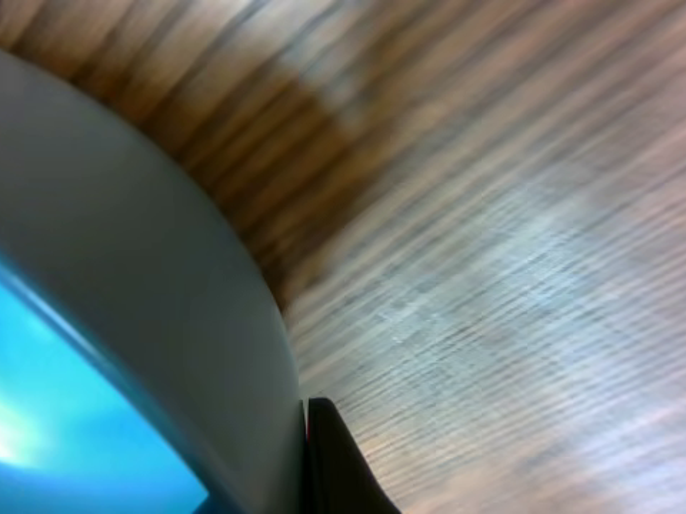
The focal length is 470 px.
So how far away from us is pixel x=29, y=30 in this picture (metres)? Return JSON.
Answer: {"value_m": 0.090}
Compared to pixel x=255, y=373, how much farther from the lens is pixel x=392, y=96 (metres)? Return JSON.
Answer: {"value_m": 0.026}
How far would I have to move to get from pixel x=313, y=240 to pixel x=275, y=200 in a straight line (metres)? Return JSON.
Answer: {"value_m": 0.013}
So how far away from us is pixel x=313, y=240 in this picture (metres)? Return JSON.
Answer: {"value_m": 0.111}
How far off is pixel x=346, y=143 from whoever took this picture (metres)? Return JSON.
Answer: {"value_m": 0.100}
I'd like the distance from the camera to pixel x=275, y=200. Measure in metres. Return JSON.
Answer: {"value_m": 0.107}
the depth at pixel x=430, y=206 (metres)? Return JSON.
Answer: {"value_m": 0.107}
